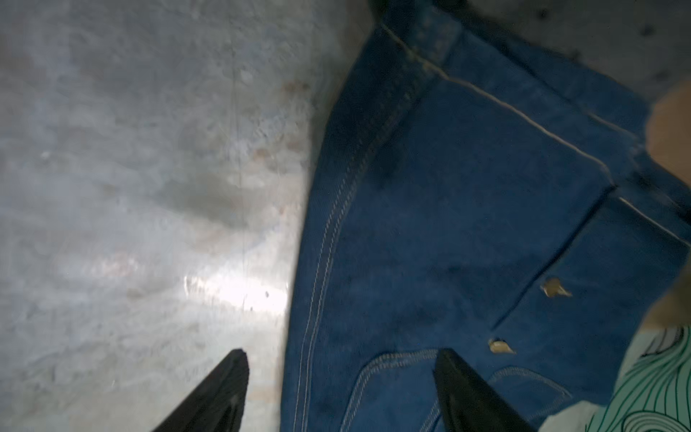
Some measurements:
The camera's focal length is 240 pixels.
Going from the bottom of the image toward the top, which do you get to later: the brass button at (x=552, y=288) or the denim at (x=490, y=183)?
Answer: The denim
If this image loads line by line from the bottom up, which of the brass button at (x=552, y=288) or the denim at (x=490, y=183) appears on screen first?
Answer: The brass button
